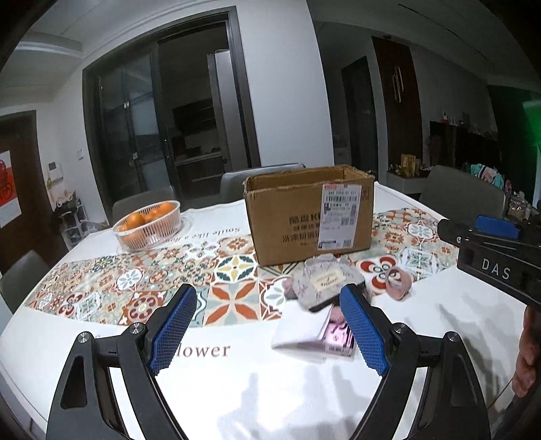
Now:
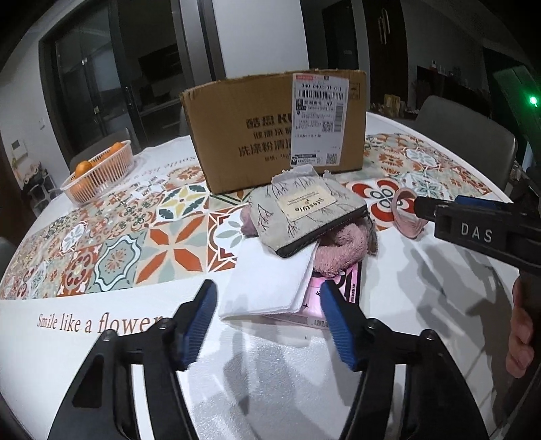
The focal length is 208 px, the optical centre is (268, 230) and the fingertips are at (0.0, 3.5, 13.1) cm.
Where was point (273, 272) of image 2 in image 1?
[307, 320]
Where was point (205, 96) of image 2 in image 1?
[262, 199]
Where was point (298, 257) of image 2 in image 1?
[321, 312]
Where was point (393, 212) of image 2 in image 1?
[385, 282]
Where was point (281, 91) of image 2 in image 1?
[314, 197]
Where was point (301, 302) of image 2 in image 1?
[322, 335]
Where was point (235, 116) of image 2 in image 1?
[282, 214]
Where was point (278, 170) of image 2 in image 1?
[309, 253]
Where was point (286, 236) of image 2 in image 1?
[315, 301]
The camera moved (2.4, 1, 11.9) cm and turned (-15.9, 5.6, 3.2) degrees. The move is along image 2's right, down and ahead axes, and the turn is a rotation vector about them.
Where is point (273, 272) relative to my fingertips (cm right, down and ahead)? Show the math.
Match in image 1: (307, 320)
Lens distortion: too large to triangulate
Estimated depth ~ 14.5 cm
Right of the camera = (x - centre x) * depth / focal length = (273 - 268) * 14.5 / 208 = 0.3 cm
Down from the camera = (y - centre y) * depth / focal length = (272 - 230) * 14.5 / 208 = 2.9 cm
Offset = (right, down, depth) - fingertips = (0.3, 2.9, 14.5) - (0.0, 3.5, 13.1) = (0.3, -0.6, 1.4) cm
Between the fingers? no
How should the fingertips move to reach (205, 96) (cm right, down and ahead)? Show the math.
Match in image 1: (262, 199)
Lens distortion: too large to triangulate
Estimated depth ~ 19.3 cm
Right of the camera ~ -7.1 cm
Down from the camera ~ -15.1 cm
Offset = (right, down, depth) - fingertips = (-7.1, -15.1, 19.3) - (0.0, 3.5, 13.1) = (-7.1, -18.6, 6.2) cm
Between the fingers? no
